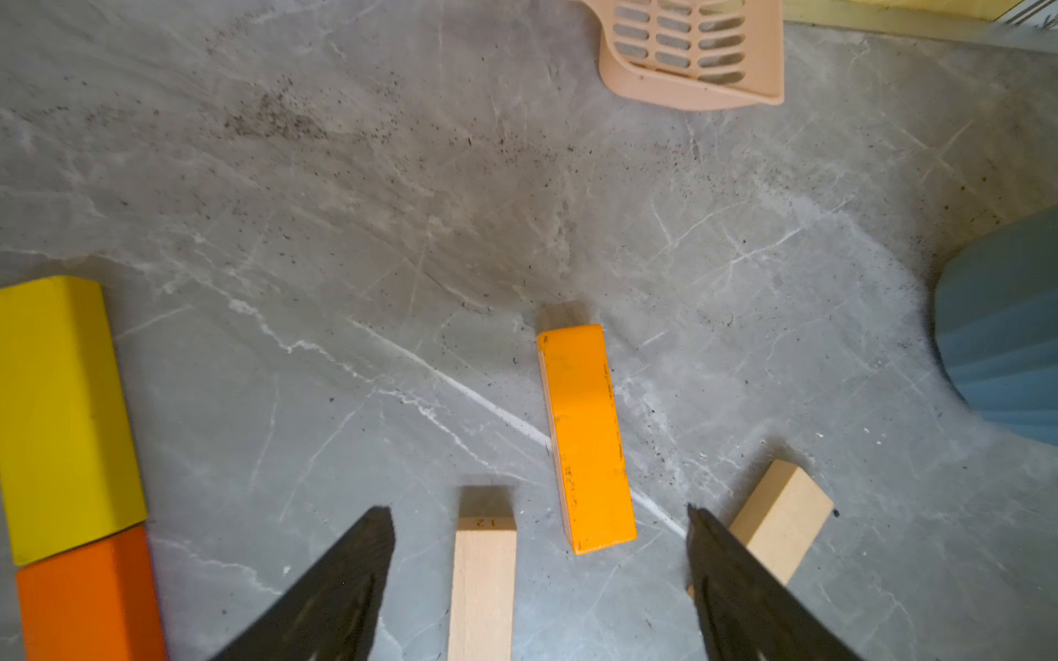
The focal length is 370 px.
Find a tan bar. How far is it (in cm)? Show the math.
Location: (485, 589)
Edge pixels: (452, 587), (513, 590)
Size in the image = sqrt((513 - 452)^2 + (590 - 587)^2) = 61 px
True size: about 2.4 cm
Distance = focal length * true size / size in the image = 370 * 2.4 / 61 = 14.6 cm
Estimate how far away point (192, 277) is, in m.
0.157
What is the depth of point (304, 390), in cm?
15.8
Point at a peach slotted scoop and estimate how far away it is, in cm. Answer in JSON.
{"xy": [693, 52], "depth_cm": 19.7}
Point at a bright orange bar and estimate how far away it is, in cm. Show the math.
Location: (586, 440)
Edge pixels: (552, 444), (620, 433)
Size in the image = sqrt((620 - 552)^2 + (444 - 433)^2) = 69 px
True size: about 3.0 cm
Distance = focal length * true size / size in the image = 370 * 3.0 / 69 = 16.1 cm
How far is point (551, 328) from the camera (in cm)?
17.8
